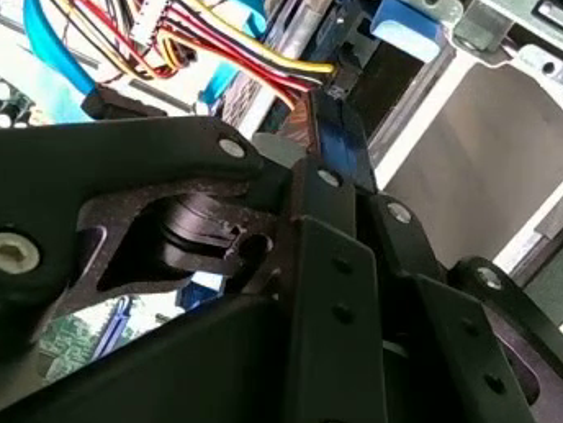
What's the depth of the spot at (203, 33) in this frame?
About 155 mm

Which has the lower depth value, the spot at (439, 48) or the spot at (336, 338)?
The spot at (336, 338)

I want the one farther from the camera, the spot at (409, 61) or the spot at (365, 328).
The spot at (409, 61)

I'd like the distance from the camera to the spot at (171, 269).
About 110 mm

Report the depth value at the spot at (535, 48).
About 158 mm

How far is the spot at (171, 269) to the spot at (409, 61)?
About 90 mm

What is the distance between the spot at (439, 48) and the spot at (336, 338), measured point to point?
About 96 mm

